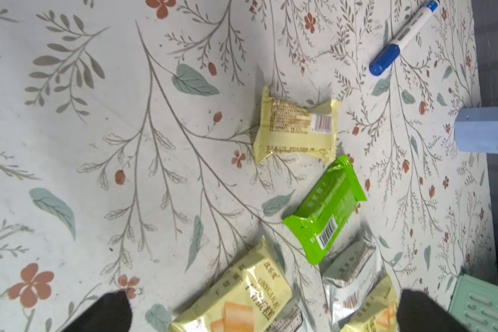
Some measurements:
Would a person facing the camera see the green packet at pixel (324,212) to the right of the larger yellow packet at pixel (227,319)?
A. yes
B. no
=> B. no
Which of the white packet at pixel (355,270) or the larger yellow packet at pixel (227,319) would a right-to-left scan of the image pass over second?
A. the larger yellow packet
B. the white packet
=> A. the larger yellow packet
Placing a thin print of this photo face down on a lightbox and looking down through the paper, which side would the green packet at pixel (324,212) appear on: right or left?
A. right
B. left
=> B. left
